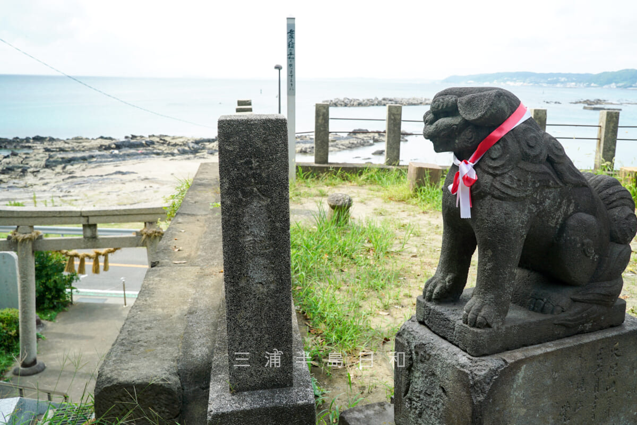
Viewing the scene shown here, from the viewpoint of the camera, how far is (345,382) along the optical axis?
272 centimetres

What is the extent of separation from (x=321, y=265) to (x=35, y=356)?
6019mm

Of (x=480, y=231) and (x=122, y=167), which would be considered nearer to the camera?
(x=480, y=231)

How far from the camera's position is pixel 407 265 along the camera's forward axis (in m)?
4.42

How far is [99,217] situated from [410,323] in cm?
561

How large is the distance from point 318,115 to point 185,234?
5.32 m

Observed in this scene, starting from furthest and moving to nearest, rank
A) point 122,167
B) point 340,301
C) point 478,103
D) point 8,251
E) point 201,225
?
point 122,167 → point 8,251 → point 201,225 → point 340,301 → point 478,103

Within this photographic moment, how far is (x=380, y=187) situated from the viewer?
798 cm

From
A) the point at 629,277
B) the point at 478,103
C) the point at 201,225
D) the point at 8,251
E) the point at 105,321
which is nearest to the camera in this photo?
the point at 478,103

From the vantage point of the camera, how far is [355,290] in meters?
3.81

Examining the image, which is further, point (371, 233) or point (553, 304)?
point (371, 233)

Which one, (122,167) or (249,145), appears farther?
(122,167)

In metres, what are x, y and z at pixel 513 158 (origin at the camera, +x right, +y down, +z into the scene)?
(0.70, -0.19, 1.64)

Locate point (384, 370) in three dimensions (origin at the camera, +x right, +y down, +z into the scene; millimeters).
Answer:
(412, 984, 2832)

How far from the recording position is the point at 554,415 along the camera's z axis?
1844mm

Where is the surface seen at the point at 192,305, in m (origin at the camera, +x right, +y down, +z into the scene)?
(-0.83, 0.61, 2.99)

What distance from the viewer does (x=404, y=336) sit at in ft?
6.70

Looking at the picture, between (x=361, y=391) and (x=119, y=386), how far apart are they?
1.30 meters

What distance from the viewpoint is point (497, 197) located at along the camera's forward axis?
1641 mm

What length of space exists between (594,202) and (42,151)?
28873 mm

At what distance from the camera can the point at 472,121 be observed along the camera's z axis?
166 cm

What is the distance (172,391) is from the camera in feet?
7.21

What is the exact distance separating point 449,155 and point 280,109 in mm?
4504
